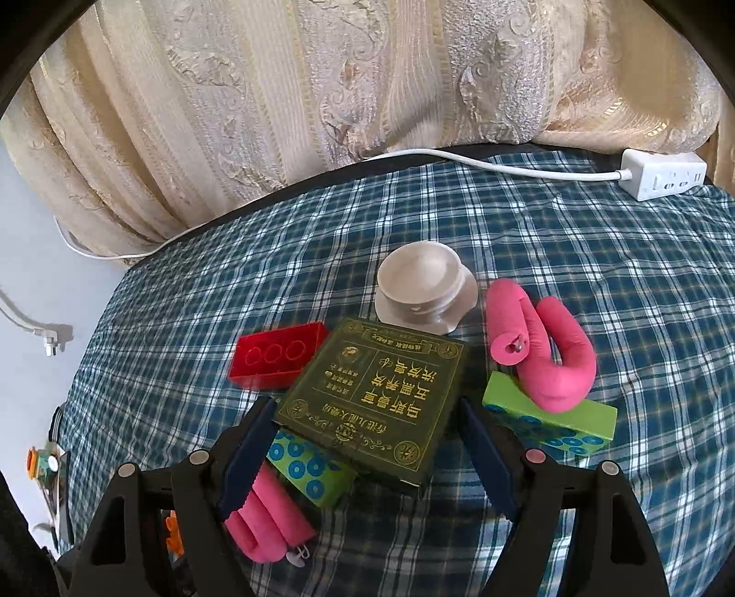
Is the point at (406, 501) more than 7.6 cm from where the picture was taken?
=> Yes.
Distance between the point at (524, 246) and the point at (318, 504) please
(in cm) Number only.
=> 20.0
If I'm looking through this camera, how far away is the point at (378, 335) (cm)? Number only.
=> 12.7
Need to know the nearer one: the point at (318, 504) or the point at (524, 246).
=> point at (318, 504)
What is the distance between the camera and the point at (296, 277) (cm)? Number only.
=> 23.1
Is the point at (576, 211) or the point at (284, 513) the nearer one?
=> point at (284, 513)
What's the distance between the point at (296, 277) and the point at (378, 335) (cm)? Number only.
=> 13.1
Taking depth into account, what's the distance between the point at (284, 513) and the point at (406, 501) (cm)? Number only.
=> 5.9
